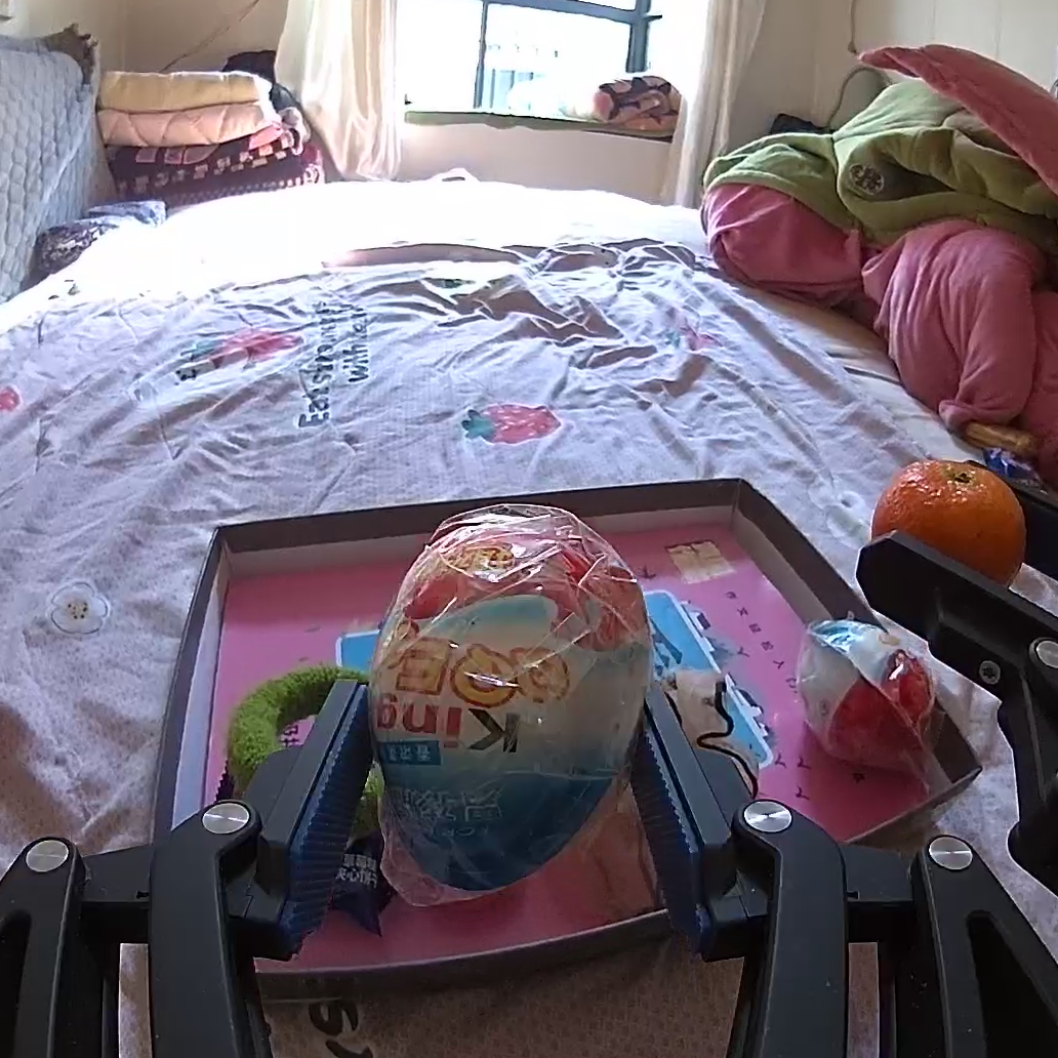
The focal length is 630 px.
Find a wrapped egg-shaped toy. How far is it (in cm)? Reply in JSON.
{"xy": [512, 711], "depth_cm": 9.5}
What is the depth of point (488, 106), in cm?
292.4
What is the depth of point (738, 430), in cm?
48.7
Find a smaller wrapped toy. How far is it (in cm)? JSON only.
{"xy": [873, 701], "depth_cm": 20.2}
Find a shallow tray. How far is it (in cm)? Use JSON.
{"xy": [194, 650], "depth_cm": 24.8}
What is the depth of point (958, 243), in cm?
54.7
